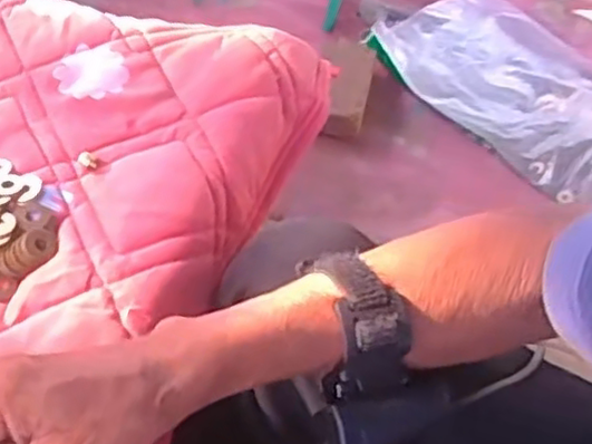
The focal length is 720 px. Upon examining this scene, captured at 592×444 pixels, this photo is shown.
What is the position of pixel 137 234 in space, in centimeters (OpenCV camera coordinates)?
(-11.1, 0.9, 49.7)

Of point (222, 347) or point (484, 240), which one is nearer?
point (222, 347)

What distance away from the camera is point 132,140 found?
553mm

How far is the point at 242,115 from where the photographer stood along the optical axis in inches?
23.00

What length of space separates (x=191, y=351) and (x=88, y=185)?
21.6cm

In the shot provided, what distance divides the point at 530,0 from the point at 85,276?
1824 millimetres

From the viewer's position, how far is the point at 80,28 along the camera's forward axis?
59.9 centimetres

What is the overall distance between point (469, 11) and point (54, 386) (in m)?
1.694

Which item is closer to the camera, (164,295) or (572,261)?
(572,261)

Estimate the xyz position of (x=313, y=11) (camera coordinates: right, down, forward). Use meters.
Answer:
(0.036, -0.505, 1.748)

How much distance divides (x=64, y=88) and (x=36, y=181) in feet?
0.333

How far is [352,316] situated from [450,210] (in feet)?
3.321

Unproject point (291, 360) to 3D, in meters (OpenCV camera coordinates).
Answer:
(-0.005, 0.069, 0.382)

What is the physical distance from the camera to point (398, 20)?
1683mm

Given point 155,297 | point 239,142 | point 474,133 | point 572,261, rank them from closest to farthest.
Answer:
1. point 572,261
2. point 155,297
3. point 239,142
4. point 474,133

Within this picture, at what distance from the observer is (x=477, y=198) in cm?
140.7

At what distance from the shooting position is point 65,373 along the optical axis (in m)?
0.327

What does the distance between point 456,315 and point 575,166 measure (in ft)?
3.655

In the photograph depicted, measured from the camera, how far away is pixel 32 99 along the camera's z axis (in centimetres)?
56.3

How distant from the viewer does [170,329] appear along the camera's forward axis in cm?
37.3

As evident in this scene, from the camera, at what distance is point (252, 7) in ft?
5.654

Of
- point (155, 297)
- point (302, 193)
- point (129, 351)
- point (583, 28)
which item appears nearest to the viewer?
point (129, 351)
